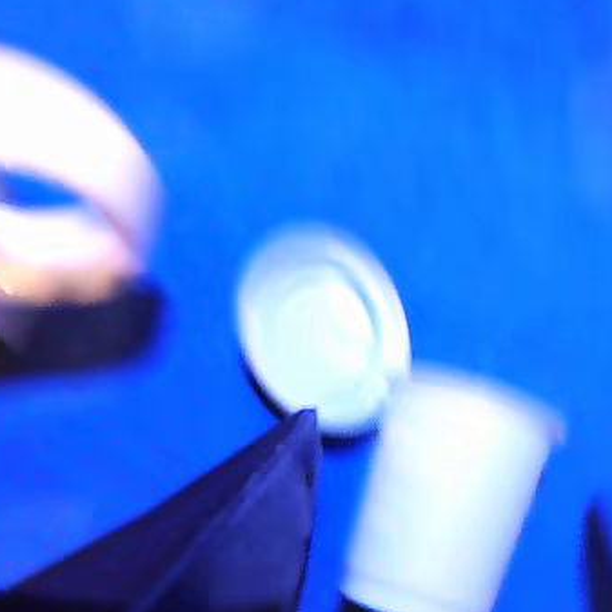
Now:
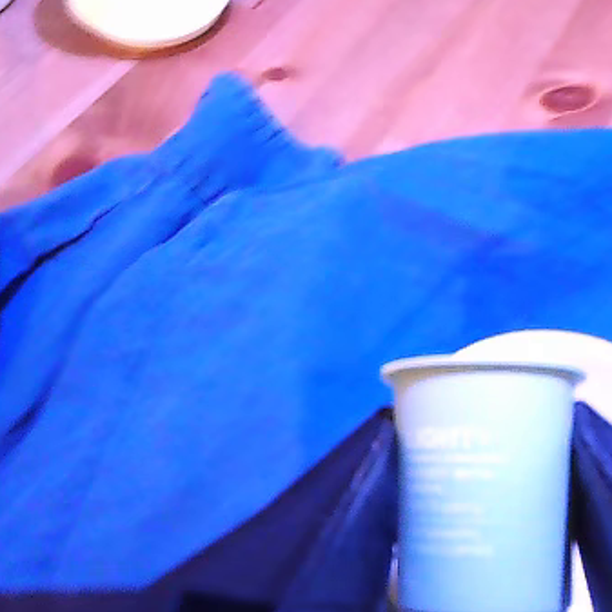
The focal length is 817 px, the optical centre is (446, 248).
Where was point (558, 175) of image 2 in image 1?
out of view
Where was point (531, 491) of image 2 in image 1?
moved
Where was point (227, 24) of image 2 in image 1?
out of view
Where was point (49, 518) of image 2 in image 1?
out of view
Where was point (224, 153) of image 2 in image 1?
out of view
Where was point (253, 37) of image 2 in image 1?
out of view
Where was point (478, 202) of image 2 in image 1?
out of view
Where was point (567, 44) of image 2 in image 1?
out of view
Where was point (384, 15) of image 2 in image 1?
out of view
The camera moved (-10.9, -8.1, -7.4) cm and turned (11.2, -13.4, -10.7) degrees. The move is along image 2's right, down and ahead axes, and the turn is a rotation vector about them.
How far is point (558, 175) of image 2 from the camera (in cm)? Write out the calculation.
Same point in image 1: out of view, so can't triangulate
Depth ≈ 31.6 cm
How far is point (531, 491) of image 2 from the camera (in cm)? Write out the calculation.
Same point in image 1: it moved, so can't triangulate
Depth ≈ 10.8 cm
